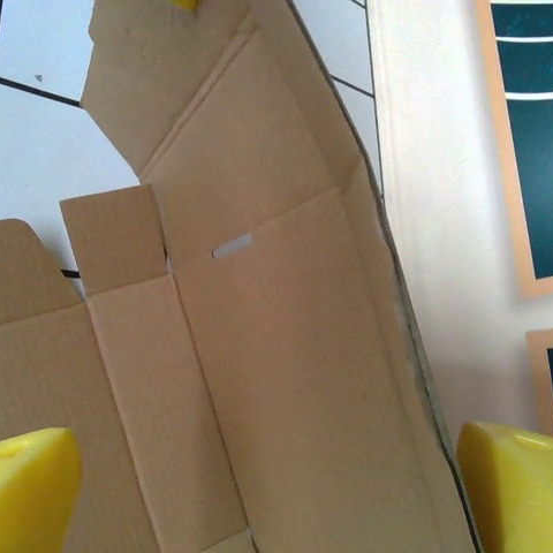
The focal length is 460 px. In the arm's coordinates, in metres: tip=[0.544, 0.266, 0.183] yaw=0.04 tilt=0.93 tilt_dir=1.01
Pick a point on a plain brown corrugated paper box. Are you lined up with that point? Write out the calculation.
Plain brown corrugated paper box: at (236, 377)
Going straight down, the gripper lands at: (63, 424)
Offset right in the image ~ 0.056 m
Offset up in the image ~ 0.020 m
Image right, in the arm's axes = (cos(yaw), sin(yaw)) = (cos(0.04), sin(0.04)) = (0.999, 0.040)
Image up, in the arm's axes = (-sin(yaw), cos(yaw)) = (-0.040, 0.999)
Move = offset right * image right + offset up * image up = 0.056 * (0.999, 0.040) + 0.020 * (-0.040, 0.999) = (0.055, 0.022) m
Target = tip + move = (0.544, 0.266) + (0.055, 0.022) = (0.599, 0.288) m
Distance to move = sqrt(0.055**2 + 0.022**2) = 0.059 m
Lined up (within 0.02 m)? 0.059 >= 0.02, so no
